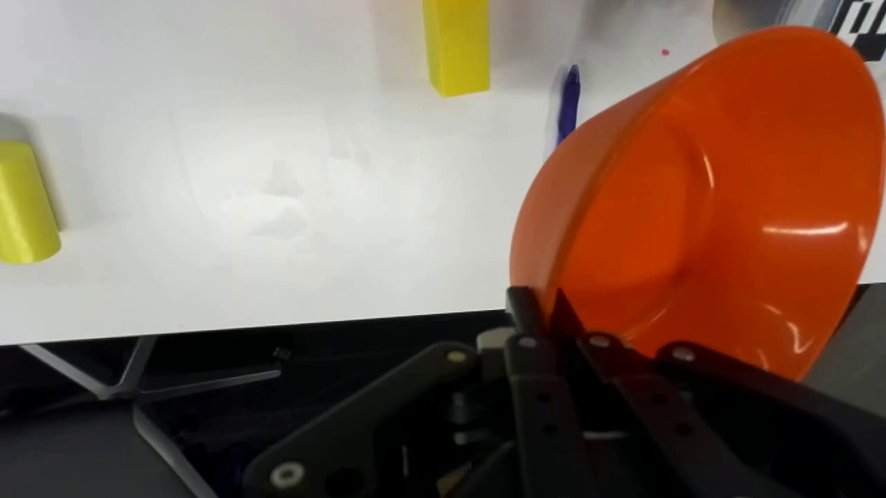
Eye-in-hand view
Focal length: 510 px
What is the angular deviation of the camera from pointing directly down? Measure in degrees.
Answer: 38 deg
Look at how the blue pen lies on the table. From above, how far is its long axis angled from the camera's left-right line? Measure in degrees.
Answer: 90 deg
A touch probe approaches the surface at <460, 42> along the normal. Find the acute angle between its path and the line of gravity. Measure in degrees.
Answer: 4 deg
